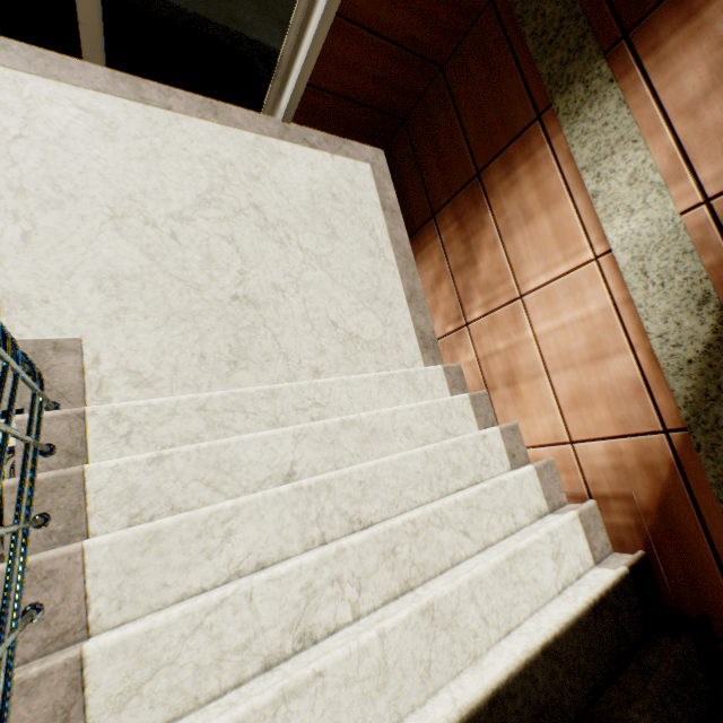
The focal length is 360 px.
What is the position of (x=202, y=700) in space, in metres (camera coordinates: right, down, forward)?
(-0.50, 1.07, 1.14)

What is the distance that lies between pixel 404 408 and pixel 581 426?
1076 millimetres

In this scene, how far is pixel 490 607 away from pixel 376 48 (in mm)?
3543

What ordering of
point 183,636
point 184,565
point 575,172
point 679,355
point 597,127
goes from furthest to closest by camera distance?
1. point 575,172
2. point 597,127
3. point 679,355
4. point 184,565
5. point 183,636

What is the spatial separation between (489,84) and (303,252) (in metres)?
1.77

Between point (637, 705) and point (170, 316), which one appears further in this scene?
point (170, 316)

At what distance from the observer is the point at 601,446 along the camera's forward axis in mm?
2129

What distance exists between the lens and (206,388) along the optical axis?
209 cm

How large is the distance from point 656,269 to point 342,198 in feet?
7.52

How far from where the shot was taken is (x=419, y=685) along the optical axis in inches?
51.9

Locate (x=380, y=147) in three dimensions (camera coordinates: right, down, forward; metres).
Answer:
(0.18, -2.10, 3.54)

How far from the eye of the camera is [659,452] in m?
1.90

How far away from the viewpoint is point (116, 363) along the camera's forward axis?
6.23ft

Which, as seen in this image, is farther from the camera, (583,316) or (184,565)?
(583,316)

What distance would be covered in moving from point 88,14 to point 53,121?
2.34 feet

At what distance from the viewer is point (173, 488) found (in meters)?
1.56

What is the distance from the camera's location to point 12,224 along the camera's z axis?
1.85 m

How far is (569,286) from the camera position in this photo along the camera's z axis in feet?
7.23

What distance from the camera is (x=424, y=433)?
234 cm

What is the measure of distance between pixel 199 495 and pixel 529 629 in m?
1.57

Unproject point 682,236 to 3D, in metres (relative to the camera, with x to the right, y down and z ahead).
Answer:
(1.54, -0.60, 1.73)

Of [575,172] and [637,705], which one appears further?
[575,172]

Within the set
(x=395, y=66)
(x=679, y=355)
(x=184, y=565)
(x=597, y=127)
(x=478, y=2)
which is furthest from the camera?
(x=395, y=66)
